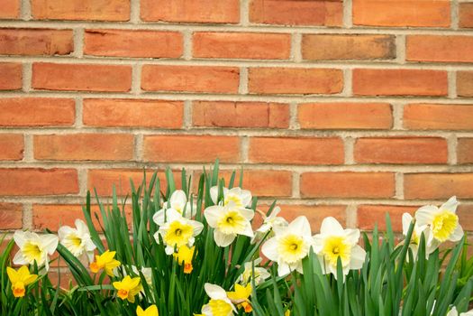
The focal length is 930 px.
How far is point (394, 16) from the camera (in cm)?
199.7
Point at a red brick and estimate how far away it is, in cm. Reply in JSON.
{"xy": [84, 146], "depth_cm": 196.2}
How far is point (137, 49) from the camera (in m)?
1.97
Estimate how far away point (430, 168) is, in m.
2.00
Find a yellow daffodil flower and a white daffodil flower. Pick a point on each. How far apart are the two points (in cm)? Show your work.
Yellow daffodil flower: pixel (20, 280), depth ≈ 162.6 cm
White daffodil flower: pixel (338, 247), depth ≈ 151.6 cm
Gap across the image ≈ 55.0 cm
Depth gap = 162.6 - 151.6 = 11.0 cm
Straight-line distance = √(gap across the image² + depth gap²) = √(55.0² + 11.0²) = 56.1 cm
